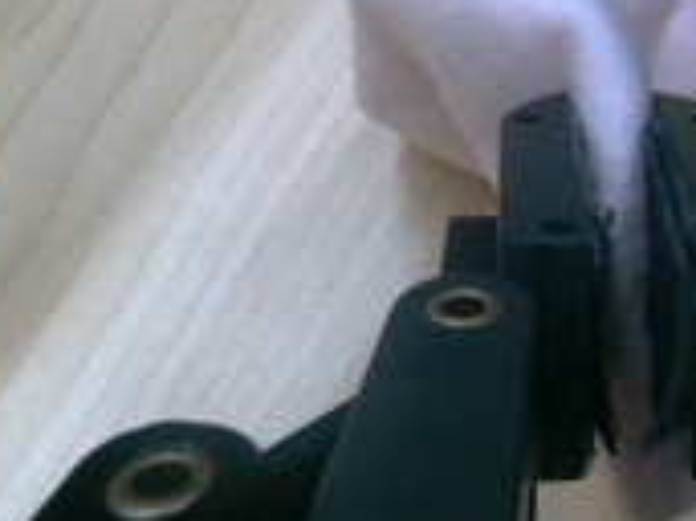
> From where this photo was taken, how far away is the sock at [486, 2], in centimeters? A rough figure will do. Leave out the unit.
9
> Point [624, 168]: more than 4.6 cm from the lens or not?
Yes.
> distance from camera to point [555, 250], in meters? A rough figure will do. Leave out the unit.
0.07
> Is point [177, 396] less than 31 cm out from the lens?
Yes.
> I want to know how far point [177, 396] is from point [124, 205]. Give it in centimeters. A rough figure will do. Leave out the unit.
4
